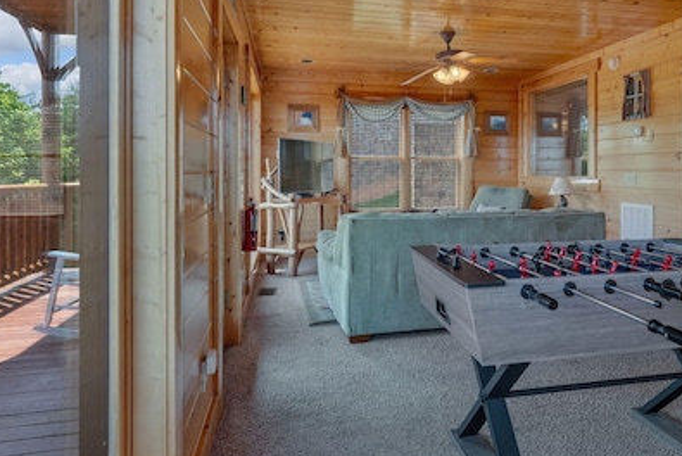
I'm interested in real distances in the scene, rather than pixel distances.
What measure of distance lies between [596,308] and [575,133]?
16.2ft

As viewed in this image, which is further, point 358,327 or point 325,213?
point 325,213

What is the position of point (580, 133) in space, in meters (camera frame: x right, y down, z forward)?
(2.95, -1.15, 5.61)

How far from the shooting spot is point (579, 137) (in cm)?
565

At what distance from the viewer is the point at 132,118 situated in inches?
57.8

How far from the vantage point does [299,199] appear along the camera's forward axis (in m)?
5.40

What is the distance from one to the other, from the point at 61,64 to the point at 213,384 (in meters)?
1.67

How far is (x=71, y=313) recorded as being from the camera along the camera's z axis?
1.28 metres

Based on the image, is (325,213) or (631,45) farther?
(325,213)

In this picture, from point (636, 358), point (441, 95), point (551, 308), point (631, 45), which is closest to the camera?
point (551, 308)

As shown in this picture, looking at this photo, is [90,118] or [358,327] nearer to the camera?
[90,118]

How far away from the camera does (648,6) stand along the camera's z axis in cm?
359

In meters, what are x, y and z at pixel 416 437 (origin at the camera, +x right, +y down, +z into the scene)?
(0.34, 0.89, 2.19)

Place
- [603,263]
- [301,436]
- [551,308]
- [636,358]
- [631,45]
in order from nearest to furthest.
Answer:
1. [551,308]
2. [603,263]
3. [301,436]
4. [636,358]
5. [631,45]

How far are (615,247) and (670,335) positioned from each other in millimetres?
1050

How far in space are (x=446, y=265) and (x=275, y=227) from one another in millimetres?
4447

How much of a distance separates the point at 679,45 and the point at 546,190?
8.36 ft

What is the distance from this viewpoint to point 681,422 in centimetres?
212

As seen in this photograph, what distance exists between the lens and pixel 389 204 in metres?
6.93

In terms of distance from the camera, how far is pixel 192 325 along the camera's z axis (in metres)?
1.93

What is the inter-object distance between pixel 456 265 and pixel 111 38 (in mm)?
1286

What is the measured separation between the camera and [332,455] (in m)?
2.11

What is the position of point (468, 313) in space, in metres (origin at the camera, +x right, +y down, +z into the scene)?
(0.40, 0.26, 1.51)
